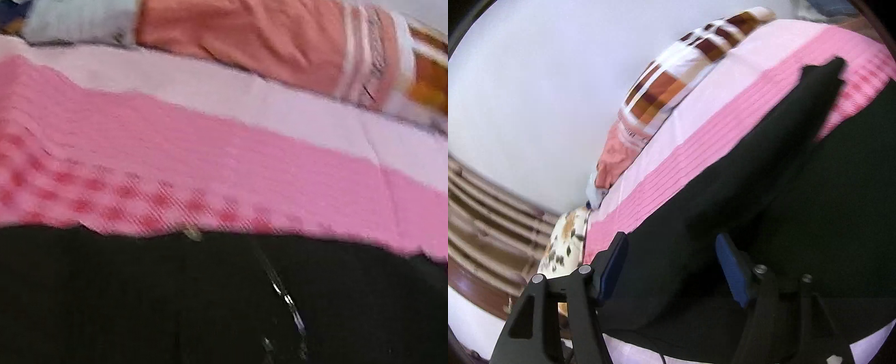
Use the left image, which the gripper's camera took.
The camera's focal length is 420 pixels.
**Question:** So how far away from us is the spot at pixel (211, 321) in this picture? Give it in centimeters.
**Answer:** 18.2 cm.

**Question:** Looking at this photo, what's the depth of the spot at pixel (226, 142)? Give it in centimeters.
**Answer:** 38.6 cm.

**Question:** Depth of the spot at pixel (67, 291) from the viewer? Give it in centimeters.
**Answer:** 16.9 cm.

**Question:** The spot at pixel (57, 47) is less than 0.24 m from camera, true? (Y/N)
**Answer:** N.

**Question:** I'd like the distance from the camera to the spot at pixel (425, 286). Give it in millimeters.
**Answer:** 247 mm.

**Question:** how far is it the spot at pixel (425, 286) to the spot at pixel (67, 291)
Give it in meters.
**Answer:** 0.215 m.

